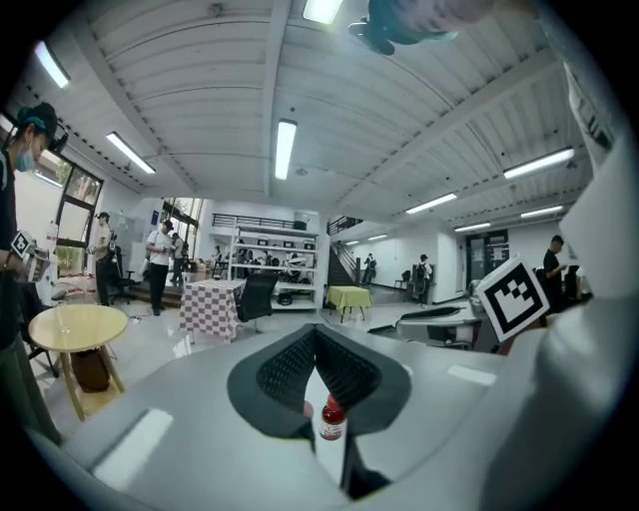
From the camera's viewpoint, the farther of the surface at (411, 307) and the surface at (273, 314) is the surface at (411, 307).
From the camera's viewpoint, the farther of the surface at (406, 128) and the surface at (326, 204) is the surface at (326, 204).
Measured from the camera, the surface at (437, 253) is three hundred ninety-nine centimetres away.
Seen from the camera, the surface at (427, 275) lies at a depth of four hundred thirteen centimetres.
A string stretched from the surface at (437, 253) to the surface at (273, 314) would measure four hundred ninety-nine centimetres.
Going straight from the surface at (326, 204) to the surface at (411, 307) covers three hundred ninety-three centimetres.
